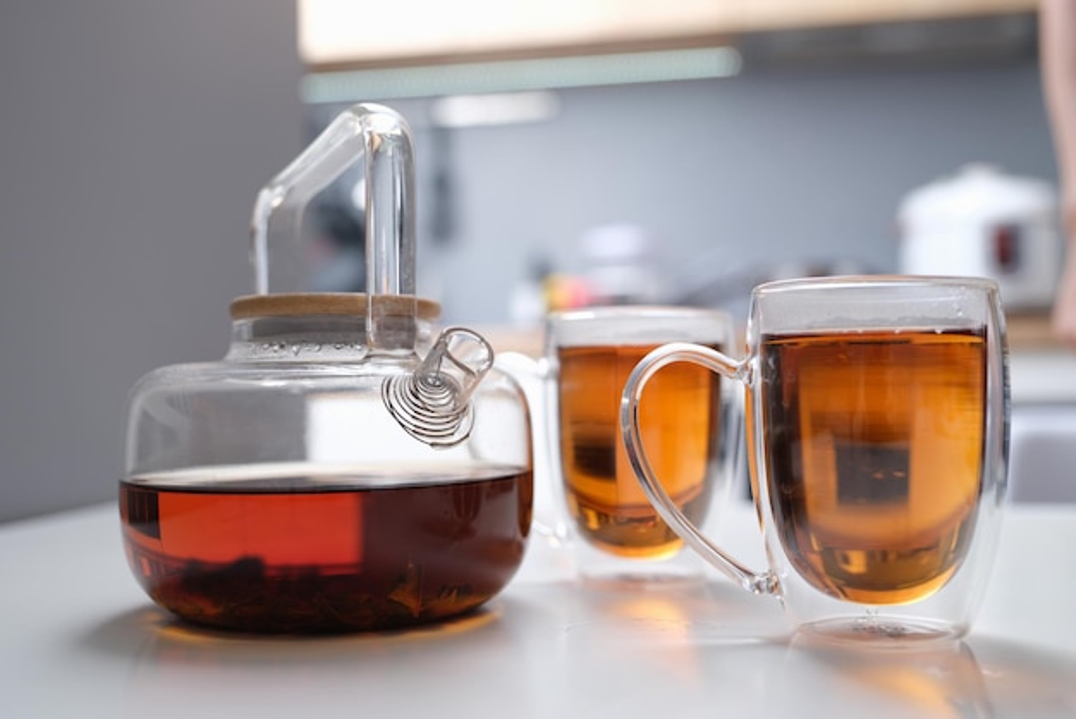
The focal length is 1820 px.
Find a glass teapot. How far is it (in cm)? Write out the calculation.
Pixel: (332, 436)
Edges: (291, 632), (399, 116)
Size in pixels = sqrt((399 - 291)^2 + (632 - 116)^2) = 527 px
True size: about 18.6 cm
Distance from the camera = focal length * true size / size in pixels = 1820 * 18.6 / 527 = 64.2 cm
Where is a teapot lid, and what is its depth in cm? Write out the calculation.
Pixel: (329, 305)
Edges: (232, 305), (439, 305)
Size in pixels = 439 - 232 = 207 px
True size: about 7.4 cm
Distance from the camera = focal length * true size / size in pixels = 1820 * 7.4 / 207 = 65.1 cm
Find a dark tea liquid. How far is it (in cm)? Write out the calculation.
Pixel: (324, 547)
Edges: (128, 551), (523, 544)
Size in pixels = sqrt((523 - 128)^2 + (551 - 544)^2) = 395 px
True size: about 13.4 cm
Distance from the camera = focal length * true size / size in pixels = 1820 * 13.4 / 395 = 61.7 cm
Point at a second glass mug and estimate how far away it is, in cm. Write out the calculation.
Pixel: (862, 449)
Edges: (851, 277), (875, 642)
Size in pixels = sqrt((875 - 851)^2 + (642 - 277)^2) = 366 px
True size: about 12.4 cm
Distance from the camera = focal length * true size / size in pixels = 1820 * 12.4 / 366 = 61.7 cm
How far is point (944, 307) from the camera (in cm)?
61.4
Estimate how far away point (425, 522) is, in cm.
62.0
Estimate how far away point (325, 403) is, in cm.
63.8
